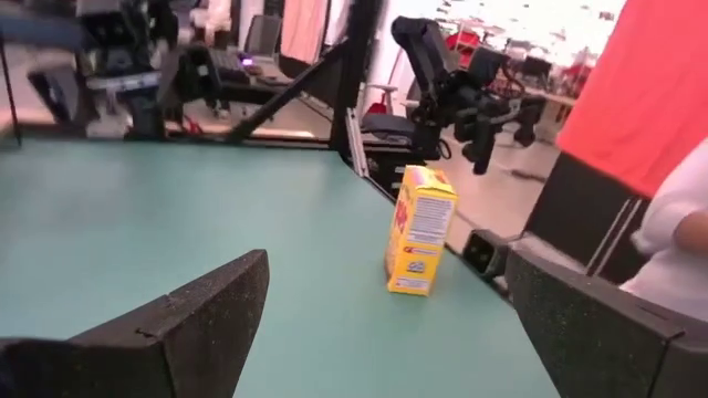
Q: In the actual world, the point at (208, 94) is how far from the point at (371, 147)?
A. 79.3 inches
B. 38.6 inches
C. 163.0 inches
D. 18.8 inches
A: D. 18.8 inches
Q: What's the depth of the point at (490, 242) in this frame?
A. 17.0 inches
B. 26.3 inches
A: A. 17.0 inches
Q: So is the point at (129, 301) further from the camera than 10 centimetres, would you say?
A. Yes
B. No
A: A. Yes
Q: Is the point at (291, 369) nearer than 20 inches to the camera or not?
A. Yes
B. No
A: A. Yes
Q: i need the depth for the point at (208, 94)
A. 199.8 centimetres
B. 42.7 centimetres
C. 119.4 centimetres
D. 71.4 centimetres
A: B. 42.7 centimetres
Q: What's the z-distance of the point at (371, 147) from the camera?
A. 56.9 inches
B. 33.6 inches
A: B. 33.6 inches
